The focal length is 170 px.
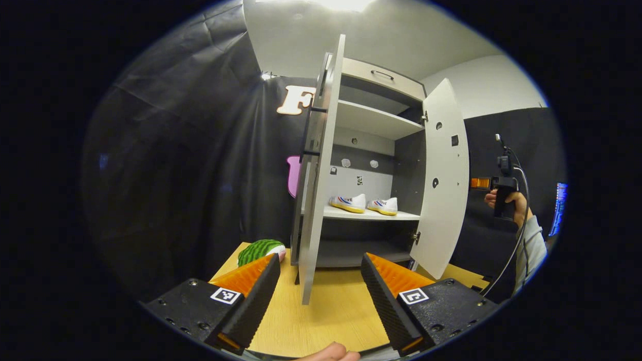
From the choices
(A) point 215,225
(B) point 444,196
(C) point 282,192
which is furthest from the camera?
(C) point 282,192

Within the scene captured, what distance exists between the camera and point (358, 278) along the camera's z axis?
0.53m

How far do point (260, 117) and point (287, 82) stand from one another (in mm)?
351

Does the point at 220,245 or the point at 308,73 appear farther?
the point at 308,73

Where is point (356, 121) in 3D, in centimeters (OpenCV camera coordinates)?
(15.5, -29.2, 66.1)

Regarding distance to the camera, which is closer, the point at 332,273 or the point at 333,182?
the point at 332,273

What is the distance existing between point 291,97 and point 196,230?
0.99m

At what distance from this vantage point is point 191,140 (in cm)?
42.8

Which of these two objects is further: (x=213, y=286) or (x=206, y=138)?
(x=206, y=138)

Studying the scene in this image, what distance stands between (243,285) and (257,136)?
0.94m

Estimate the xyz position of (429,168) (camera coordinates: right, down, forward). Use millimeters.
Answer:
(426, -54, 545)

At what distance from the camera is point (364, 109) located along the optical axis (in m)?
0.54

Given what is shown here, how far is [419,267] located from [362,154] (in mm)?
657

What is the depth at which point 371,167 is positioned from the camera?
0.81 m

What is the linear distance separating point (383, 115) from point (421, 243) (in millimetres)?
583

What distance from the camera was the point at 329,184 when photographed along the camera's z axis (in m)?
0.77

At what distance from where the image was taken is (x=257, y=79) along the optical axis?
80.3 cm

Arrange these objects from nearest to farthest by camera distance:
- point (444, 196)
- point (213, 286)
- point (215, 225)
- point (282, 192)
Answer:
1. point (213, 286)
2. point (444, 196)
3. point (215, 225)
4. point (282, 192)

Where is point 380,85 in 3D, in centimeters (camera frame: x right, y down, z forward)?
(24.0, -43.4, 52.4)

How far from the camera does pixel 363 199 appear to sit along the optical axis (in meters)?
0.56

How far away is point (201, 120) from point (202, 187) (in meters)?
0.31

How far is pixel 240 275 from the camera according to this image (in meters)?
0.09

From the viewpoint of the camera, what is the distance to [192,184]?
49.9 centimetres
